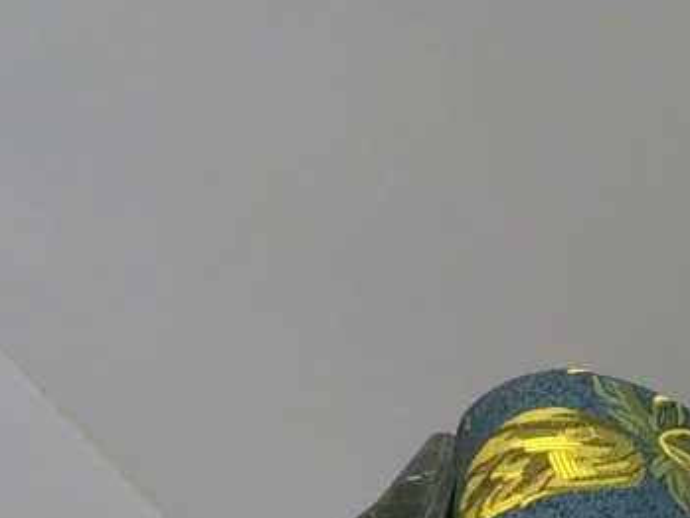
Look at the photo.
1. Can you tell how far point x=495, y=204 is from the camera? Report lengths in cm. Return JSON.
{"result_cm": 62.3}
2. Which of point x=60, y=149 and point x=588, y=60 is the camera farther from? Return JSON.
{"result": "point x=60, y=149"}
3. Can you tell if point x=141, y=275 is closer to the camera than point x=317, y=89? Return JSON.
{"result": false}
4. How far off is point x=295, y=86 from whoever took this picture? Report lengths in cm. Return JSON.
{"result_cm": 62.7}
